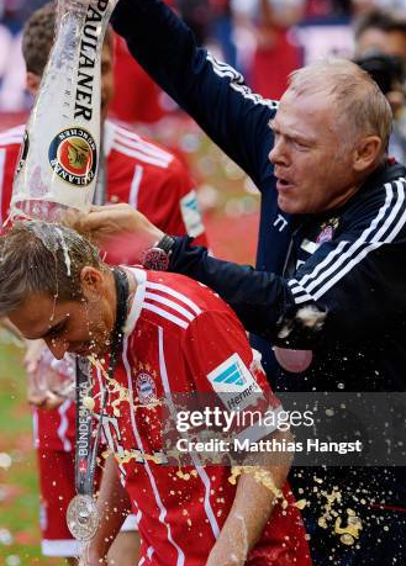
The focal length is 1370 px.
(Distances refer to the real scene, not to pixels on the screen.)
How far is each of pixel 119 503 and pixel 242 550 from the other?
0.72 m

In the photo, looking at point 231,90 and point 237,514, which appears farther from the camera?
point 231,90

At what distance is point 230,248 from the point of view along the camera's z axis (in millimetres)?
11686

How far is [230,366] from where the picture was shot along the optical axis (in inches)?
131

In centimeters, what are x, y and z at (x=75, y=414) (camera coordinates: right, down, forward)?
(-40, 41, 429)

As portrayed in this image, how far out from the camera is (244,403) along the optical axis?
3346mm

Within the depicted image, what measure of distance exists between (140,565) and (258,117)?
4.69 feet

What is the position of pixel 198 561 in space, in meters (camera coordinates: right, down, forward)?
(-0.01, 0.70, 3.44)

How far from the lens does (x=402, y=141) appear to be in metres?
5.96

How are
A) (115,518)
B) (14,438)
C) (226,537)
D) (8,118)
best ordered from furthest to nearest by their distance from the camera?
(8,118), (14,438), (115,518), (226,537)

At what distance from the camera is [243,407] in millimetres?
3348

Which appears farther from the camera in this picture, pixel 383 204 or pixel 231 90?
pixel 231 90

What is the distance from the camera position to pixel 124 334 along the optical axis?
3.39 meters

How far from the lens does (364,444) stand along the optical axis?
3.82 meters

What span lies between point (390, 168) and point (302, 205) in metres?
0.27

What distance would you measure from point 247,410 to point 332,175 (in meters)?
0.73

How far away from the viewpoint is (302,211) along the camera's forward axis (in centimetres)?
379

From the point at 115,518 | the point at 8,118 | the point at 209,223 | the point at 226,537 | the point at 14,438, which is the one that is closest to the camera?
the point at 226,537

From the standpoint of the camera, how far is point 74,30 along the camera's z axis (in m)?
3.65

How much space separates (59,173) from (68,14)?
49 cm

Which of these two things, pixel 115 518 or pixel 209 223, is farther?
pixel 209 223

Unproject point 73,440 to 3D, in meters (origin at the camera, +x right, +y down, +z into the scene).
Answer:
(-0.46, 0.56, 4.80)

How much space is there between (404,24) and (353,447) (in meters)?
3.38
